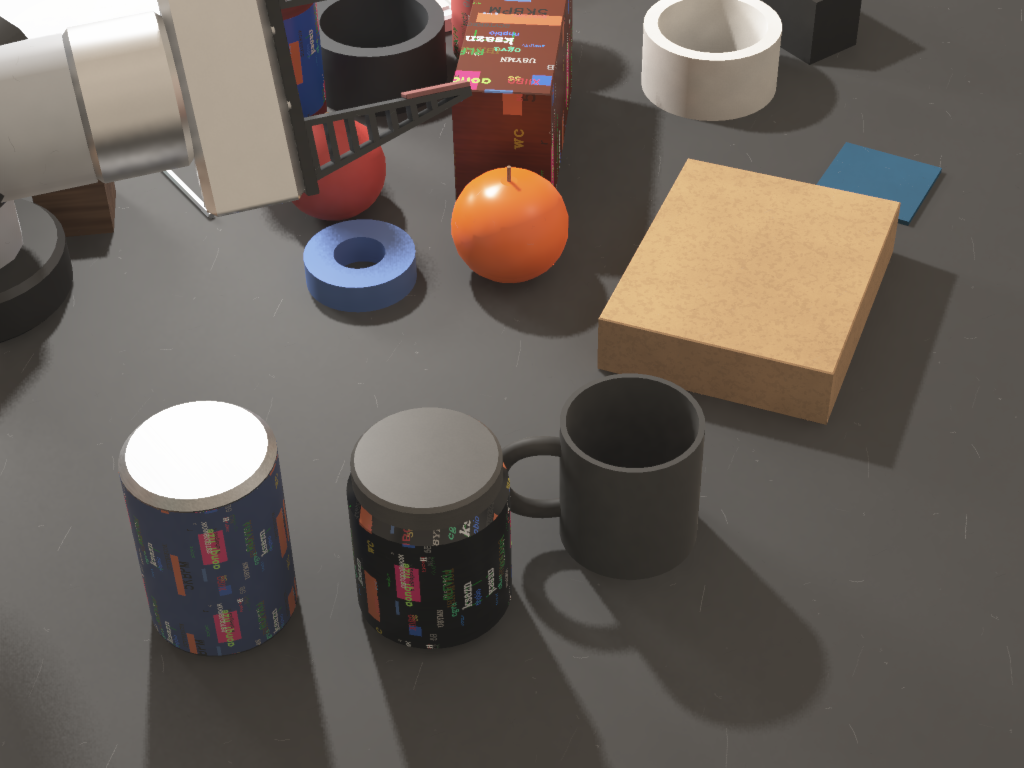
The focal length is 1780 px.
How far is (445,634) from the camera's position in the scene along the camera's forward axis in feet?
2.849

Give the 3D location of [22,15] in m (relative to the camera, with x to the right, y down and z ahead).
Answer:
(-0.368, -0.277, 1.341)

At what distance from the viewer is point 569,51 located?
1215mm

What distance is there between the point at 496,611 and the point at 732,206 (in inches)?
13.20

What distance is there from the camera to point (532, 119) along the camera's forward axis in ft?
3.585

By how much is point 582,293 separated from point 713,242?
0.284 feet

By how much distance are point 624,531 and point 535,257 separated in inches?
9.12

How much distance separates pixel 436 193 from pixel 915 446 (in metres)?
0.366

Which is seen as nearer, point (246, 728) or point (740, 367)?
point (246, 728)

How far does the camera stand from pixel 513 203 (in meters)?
1.054

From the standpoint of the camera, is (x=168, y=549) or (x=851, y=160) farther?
(x=851, y=160)

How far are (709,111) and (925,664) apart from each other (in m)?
0.484

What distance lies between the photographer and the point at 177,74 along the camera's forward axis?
799 millimetres

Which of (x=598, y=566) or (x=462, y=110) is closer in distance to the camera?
(x=598, y=566)

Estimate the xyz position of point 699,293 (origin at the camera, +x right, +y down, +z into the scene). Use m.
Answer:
(0.108, -0.052, 1.026)

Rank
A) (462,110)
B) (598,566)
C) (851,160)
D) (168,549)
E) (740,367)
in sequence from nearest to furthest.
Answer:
(168,549), (598,566), (740,367), (462,110), (851,160)

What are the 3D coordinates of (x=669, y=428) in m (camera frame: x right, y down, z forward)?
(0.082, 0.023, 0.928)

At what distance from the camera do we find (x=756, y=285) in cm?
103.1

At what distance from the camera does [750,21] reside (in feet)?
4.127

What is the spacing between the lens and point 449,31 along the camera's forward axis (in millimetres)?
1322

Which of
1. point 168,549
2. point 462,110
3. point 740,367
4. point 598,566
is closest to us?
point 168,549

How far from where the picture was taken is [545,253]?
3.496ft
